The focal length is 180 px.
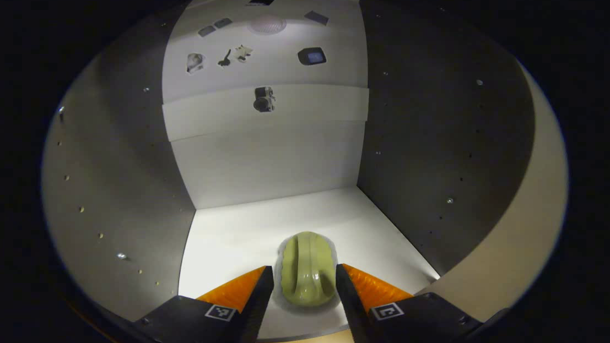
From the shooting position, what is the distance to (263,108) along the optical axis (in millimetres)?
263

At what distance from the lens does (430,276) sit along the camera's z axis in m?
0.153

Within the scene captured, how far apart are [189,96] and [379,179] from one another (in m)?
0.367

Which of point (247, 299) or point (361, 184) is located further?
point (361, 184)

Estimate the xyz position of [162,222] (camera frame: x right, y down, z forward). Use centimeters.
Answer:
(-20.0, 7.6, 17.6)

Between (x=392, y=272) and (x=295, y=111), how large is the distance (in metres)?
0.314

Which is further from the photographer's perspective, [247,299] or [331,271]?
[331,271]

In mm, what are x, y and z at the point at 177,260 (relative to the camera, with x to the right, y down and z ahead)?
(-189, 144, 176)

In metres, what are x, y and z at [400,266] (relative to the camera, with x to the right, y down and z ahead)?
(0.133, 0.146, 0.181)

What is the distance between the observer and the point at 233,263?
19.4 cm

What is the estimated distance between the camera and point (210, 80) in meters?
0.218

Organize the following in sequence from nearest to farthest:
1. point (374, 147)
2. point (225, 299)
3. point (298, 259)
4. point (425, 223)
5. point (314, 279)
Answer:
1. point (225, 299)
2. point (314, 279)
3. point (298, 259)
4. point (425, 223)
5. point (374, 147)

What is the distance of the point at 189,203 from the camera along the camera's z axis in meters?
0.281

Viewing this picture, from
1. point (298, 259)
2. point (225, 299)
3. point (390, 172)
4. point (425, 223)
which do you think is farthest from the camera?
point (390, 172)

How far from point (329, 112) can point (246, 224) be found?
264mm

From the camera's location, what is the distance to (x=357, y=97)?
29.3 cm

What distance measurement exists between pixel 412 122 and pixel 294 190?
25.6 centimetres

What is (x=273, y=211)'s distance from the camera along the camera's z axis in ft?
1.009

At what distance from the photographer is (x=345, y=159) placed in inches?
13.76

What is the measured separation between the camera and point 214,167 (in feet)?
0.919

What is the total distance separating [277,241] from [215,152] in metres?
0.194

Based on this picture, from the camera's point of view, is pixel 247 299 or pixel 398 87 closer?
pixel 247 299

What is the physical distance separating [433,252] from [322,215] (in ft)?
0.653
